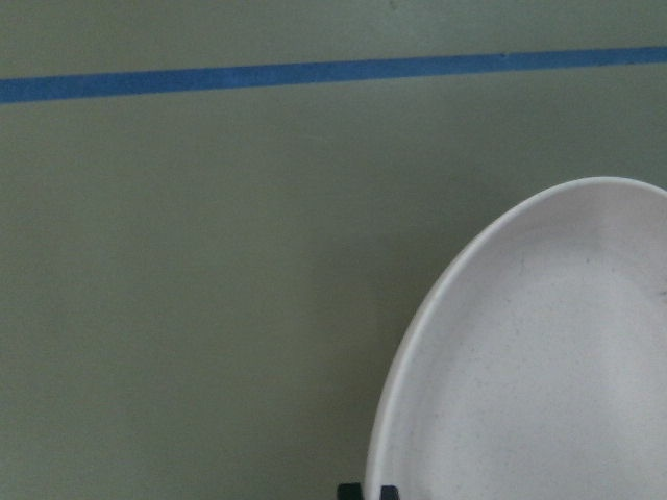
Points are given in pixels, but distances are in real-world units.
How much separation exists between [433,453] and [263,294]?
0.091 m

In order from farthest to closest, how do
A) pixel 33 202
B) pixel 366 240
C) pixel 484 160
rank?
pixel 484 160 > pixel 366 240 > pixel 33 202

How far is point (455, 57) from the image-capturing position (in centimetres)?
24.9

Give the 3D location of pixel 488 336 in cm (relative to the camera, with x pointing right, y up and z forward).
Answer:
(6.0, -3.3, 18.9)

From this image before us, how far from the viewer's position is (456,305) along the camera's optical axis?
0.177 metres

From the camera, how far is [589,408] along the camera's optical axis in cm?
20.4

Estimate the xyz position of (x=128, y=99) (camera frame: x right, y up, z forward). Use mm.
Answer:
(-86, 64, 202)

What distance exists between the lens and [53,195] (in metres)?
0.189

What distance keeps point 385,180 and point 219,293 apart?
0.303 feet

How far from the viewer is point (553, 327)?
20.2 centimetres

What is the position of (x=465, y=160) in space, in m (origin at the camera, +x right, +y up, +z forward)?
(0.066, 0.046, 0.243)

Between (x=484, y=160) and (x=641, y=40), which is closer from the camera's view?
(x=484, y=160)

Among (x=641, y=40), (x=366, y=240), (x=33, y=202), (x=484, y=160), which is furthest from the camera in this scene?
(x=641, y=40)

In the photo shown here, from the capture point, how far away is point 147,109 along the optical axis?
0.204 meters

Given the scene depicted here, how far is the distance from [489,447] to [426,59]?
182 mm

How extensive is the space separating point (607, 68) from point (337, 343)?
8.75 inches

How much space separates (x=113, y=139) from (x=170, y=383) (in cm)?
10.2

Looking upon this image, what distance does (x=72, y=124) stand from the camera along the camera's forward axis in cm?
19.5

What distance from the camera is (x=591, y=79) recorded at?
0.892 feet

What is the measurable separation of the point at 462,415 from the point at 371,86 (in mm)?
153

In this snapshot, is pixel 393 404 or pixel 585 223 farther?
pixel 585 223

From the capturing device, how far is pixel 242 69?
0.218 meters
